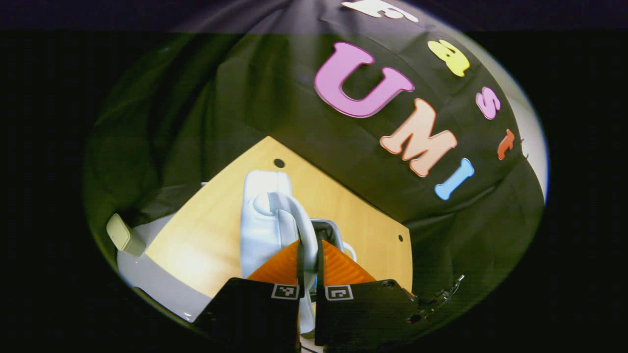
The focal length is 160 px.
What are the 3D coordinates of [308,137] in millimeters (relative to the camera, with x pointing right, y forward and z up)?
(-25, 659, 207)

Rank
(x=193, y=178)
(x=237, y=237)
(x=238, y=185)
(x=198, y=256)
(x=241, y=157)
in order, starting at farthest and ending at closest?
(x=193, y=178)
(x=241, y=157)
(x=238, y=185)
(x=237, y=237)
(x=198, y=256)

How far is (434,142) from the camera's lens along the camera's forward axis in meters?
0.510

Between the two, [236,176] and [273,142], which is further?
[273,142]

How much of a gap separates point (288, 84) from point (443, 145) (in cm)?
72.1

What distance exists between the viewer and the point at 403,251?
27.17 inches

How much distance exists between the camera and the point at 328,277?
83 mm

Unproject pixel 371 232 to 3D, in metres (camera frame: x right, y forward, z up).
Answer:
(0.267, 0.664, -0.283)

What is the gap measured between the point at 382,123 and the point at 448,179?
0.500m

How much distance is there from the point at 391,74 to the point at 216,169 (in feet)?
3.772

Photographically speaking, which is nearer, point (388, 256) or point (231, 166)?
point (231, 166)

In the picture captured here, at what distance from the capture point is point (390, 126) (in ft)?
1.722

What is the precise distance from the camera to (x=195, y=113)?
0.548 meters

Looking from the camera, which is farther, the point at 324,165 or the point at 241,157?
the point at 324,165

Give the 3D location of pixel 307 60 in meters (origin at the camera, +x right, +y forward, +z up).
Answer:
(-0.023, 0.418, 0.496)

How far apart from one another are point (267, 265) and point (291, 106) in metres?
0.635

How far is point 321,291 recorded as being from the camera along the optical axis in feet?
0.217

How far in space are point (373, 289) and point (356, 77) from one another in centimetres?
60.9

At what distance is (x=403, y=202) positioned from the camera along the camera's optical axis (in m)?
0.759

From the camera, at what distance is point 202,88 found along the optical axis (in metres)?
0.457

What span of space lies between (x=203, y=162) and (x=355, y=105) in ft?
3.222

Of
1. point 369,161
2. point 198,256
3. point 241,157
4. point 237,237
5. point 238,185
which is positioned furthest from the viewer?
point 369,161

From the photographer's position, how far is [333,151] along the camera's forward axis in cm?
67.4
